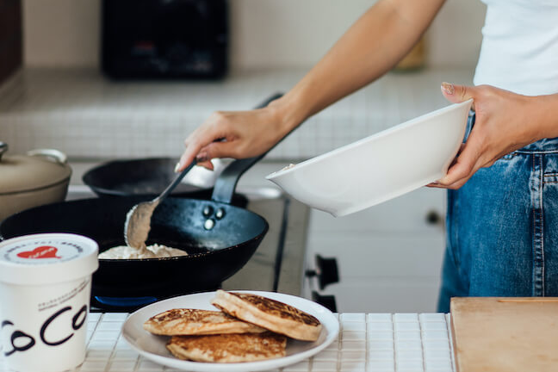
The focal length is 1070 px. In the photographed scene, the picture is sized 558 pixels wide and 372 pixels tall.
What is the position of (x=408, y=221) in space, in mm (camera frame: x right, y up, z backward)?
(274, -76, -2257)

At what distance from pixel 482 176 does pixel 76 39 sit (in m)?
1.56

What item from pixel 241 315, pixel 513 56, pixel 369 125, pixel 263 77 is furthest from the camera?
pixel 263 77

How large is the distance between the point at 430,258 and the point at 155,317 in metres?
1.23

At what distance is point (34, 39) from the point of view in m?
2.70

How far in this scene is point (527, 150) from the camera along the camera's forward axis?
135cm

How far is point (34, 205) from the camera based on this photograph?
4.73 feet

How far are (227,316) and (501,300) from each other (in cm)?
29

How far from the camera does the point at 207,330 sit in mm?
1059

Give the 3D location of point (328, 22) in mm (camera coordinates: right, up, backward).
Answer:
(124, 410, -2661)

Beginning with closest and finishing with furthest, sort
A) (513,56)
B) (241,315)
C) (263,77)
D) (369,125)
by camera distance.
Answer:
(241,315) → (513,56) → (369,125) → (263,77)

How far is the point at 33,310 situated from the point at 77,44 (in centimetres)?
179

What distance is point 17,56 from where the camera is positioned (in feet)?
8.69

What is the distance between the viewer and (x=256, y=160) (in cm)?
149

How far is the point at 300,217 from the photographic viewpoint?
1660 millimetres

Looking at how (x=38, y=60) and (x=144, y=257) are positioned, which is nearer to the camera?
(x=144, y=257)

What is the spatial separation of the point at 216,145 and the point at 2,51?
1236mm

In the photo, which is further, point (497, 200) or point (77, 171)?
point (77, 171)

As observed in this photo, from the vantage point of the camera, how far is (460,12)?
2621 millimetres

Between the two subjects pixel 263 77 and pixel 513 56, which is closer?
pixel 513 56

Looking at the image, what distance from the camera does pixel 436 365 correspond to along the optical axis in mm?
1047

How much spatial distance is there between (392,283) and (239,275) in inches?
36.7

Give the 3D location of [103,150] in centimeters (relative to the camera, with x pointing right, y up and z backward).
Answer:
(-36, 8, -224)
